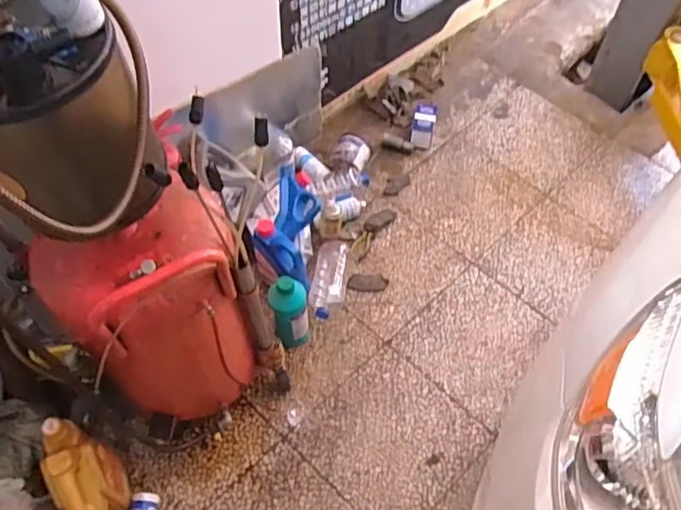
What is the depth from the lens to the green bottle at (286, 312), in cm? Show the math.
Opposite edges: (284, 275), (290, 348)
Physical size parallel to the image plane ~ 19.7 cm
Apparent size = sqrt((290 - 284)**2 + (348 - 275)**2) = 73 px
Focal length ~ 590 px
Distance from the camera = focal length * physical size / apparent size = 590 * 19.7 / 73 = 159.2 cm
